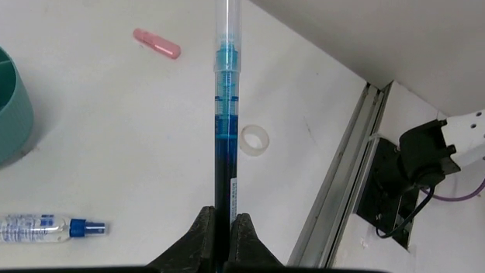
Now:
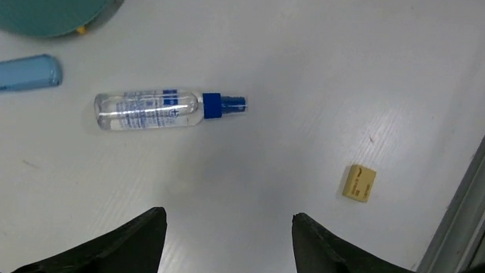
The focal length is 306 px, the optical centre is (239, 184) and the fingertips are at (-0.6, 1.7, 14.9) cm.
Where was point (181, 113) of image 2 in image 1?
[52, 232]
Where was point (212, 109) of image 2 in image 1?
[76, 231]
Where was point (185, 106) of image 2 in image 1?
[56, 227]
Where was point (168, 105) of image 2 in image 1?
[43, 226]
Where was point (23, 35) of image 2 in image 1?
out of view
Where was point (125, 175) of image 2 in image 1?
out of view
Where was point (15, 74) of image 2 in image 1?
out of view
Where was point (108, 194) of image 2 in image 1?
out of view
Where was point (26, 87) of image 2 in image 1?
out of view
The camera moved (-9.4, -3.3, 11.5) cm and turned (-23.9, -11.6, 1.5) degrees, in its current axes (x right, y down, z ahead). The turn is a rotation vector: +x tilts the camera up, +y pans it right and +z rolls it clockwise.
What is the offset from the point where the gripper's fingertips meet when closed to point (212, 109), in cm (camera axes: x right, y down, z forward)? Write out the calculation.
In image 1: (76, 231)
Lens distortion: small
With the camera's turn undone = (76, 231) rotated by (23.9, 11.6, -1.5) degrees = (146, 105)
Shift in x = 146 - 212 = -66 px
Pixels from centre = 146 - 239 = -93 px
Depth = (focal length * move right - pixels from centre * move ahead) / shift = (306 * (-9.4) - (-93) * 11.5) / (-66) = (-2876.4 - (-1069.5)) / (-66) = -1806.9 / (-66) = 27.4 cm
Right of the camera = (x - centre x) * depth / focal length = (212 - 239) * 27.4 / 306 = -2.4 cm
Down from the camera = (y - centre y) * depth / focal length = (109 - 184) * 27.4 / 306 = -6.7 cm
Offset = (right, down, depth) - fingertips = (-2.4, -6.7, 27.4) - (-0.6, 1.7, 14.9) = (-1.8, -8.4, 12.5) cm
Between the fingers? no
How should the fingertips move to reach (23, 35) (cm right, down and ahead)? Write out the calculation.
In image 1: out of view, so can't triangulate
Depth ~ 25.3 cm
Right of the camera ~ -18.1 cm
Down from the camera ~ -12.5 cm
Offset = (right, down, depth) - fingertips = (-18.1, -12.5, 25.3) - (-0.6, 1.7, 14.9) = (-17.5, -14.2, 10.4) cm
Between the fingers? no
